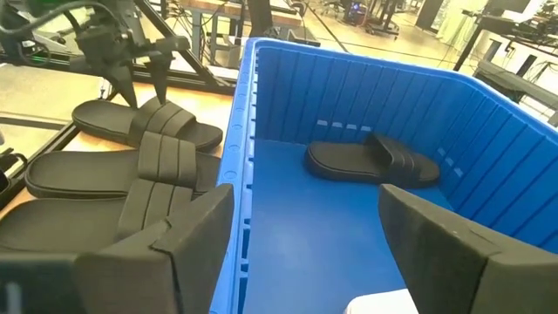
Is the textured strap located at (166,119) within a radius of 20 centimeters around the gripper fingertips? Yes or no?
No
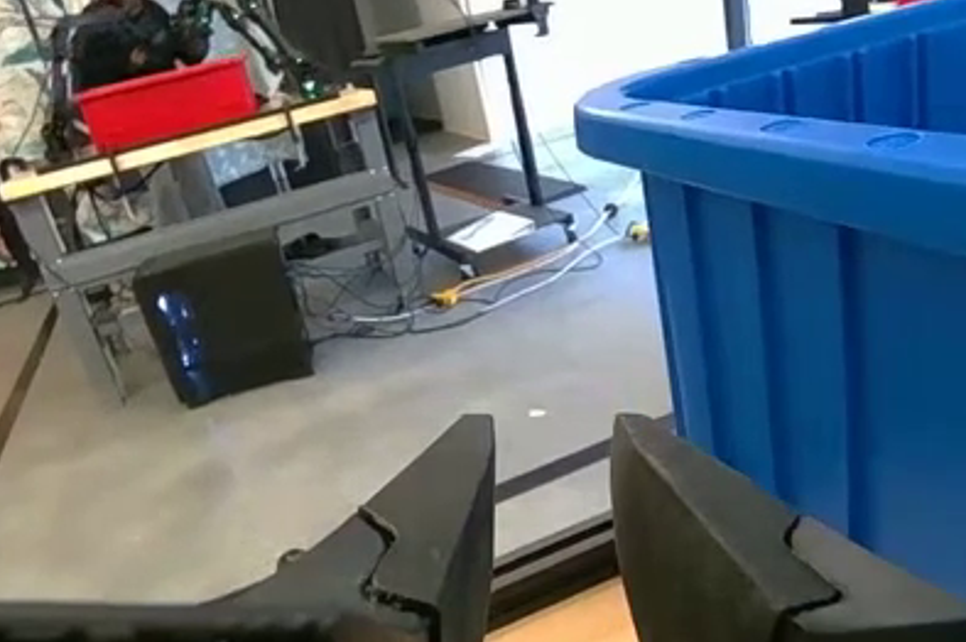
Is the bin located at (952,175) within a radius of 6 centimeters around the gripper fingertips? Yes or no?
No
